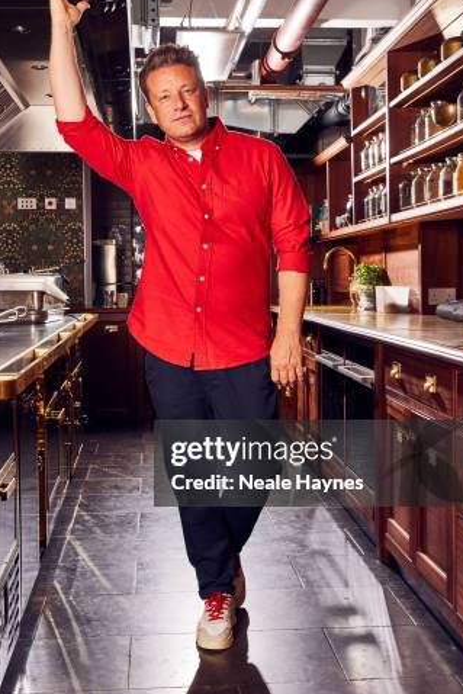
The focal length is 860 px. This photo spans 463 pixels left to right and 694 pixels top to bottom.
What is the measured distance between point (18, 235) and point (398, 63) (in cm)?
390

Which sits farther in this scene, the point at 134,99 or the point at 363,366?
the point at 134,99

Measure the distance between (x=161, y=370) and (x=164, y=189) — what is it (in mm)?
540

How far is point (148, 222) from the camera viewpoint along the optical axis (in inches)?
102

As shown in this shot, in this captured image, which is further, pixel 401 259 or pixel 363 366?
pixel 401 259

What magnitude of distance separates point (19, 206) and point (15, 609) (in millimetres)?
5351

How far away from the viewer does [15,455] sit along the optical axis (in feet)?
7.95

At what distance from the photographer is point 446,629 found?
107 inches

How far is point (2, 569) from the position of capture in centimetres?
219

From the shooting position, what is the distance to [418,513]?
291 centimetres

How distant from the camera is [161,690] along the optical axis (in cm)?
232

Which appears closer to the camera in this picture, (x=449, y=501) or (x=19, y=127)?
(x=449, y=501)

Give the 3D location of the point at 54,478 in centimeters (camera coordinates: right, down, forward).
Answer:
(-77, 57, 374)

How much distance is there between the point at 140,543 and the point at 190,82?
2062 millimetres

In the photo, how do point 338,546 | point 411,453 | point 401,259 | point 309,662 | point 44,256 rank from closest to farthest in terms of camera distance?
point 309,662 < point 411,453 < point 338,546 < point 401,259 < point 44,256

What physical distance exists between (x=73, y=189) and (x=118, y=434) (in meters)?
2.21

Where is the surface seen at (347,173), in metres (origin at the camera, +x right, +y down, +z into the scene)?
(0.90, -1.34, 6.57)

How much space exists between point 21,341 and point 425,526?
151 centimetres

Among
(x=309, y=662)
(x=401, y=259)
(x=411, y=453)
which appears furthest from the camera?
(x=401, y=259)

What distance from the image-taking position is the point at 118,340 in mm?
6841

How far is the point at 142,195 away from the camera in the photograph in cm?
256

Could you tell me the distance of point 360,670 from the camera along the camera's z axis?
8.02ft

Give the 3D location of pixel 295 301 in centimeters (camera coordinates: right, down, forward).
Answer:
(19, -14, 254)
